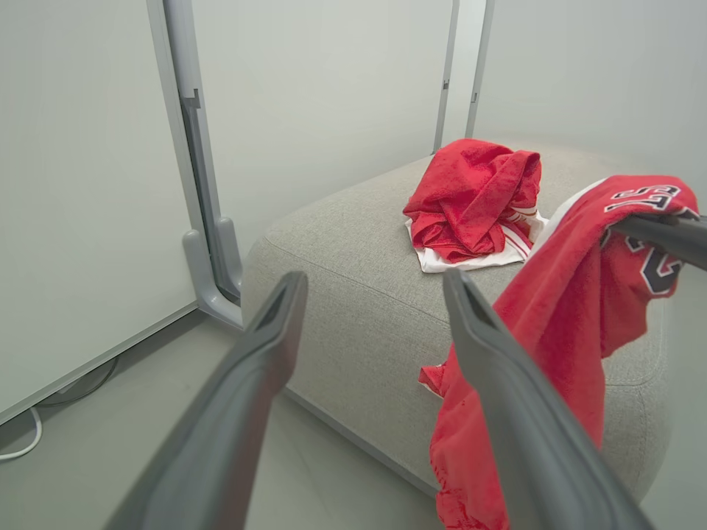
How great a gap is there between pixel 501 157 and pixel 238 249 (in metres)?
0.647

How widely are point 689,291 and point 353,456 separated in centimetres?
105.8

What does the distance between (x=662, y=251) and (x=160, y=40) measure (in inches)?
28.93

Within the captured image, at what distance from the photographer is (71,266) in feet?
1.972

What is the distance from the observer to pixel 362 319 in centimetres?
41.7

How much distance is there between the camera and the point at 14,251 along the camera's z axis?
21.03 inches

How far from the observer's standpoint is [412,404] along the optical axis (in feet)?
1.308

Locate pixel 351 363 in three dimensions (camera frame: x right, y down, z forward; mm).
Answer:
(-1, 119, 441)

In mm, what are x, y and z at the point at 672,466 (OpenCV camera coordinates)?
(522, 333, 532)

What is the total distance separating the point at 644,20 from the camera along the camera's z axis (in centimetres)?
92.1

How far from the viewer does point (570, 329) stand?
0.522ft

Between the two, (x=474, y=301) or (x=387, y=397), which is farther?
(x=387, y=397)

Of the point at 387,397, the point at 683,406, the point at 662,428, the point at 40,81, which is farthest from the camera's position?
the point at 683,406

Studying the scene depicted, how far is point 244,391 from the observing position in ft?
0.234

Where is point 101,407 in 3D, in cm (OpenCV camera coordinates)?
(-45.5, 25.9, 68.6)

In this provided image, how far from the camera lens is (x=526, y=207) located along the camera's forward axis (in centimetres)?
39.5

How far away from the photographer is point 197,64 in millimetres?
650

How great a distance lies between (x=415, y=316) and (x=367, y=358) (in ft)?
0.271

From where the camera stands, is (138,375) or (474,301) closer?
(474,301)

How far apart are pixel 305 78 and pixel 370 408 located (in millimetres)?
753

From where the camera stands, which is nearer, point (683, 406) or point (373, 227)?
point (373, 227)

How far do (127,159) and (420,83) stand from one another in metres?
1.012

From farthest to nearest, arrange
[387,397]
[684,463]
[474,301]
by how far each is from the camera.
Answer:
[684,463] > [387,397] > [474,301]
